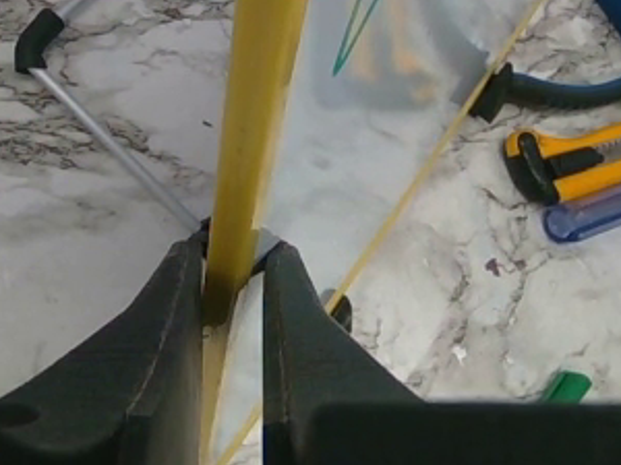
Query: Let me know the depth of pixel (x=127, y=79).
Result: About 31.8 centimetres.
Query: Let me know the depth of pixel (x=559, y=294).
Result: About 41.0 centimetres.
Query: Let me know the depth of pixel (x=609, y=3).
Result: About 45.1 centimetres.
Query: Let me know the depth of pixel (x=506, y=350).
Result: About 38.9 centimetres.
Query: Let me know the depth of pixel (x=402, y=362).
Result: About 36.1 centimetres.
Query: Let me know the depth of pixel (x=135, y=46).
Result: About 32.1 centimetres.
